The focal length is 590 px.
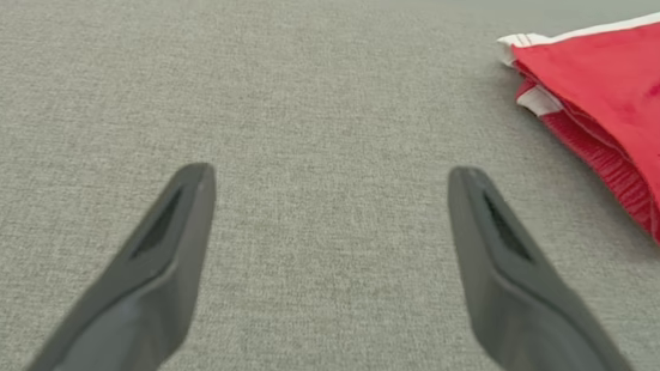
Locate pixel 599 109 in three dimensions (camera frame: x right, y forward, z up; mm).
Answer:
(126, 274, 36)

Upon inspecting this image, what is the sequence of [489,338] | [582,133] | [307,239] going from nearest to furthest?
1. [489,338]
2. [307,239]
3. [582,133]

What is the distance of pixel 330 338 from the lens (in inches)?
8.16

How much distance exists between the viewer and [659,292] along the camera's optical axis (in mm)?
243

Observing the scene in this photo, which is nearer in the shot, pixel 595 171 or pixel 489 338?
pixel 489 338

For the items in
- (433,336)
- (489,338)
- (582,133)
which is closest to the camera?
(489,338)

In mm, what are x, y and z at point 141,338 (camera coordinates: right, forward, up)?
(-24, 75, -20)

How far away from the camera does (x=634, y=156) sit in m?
0.254

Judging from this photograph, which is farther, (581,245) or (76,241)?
(581,245)

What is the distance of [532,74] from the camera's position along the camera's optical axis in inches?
11.55

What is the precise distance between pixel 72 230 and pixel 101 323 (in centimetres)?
16.8

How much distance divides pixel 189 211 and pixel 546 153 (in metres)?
0.252

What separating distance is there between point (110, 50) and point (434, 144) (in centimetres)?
18.8

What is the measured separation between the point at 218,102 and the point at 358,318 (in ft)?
0.466

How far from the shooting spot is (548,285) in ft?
0.261

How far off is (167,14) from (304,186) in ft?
0.611

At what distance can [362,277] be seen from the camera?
8.96 inches

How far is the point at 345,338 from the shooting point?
0.208 metres

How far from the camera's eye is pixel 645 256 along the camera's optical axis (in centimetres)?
25.7

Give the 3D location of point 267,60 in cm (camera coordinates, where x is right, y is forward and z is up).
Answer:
(-3.6, 33.7, 7.4)

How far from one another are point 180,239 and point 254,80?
0.799ft

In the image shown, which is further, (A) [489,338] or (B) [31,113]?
(B) [31,113]

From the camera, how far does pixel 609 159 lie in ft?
0.886
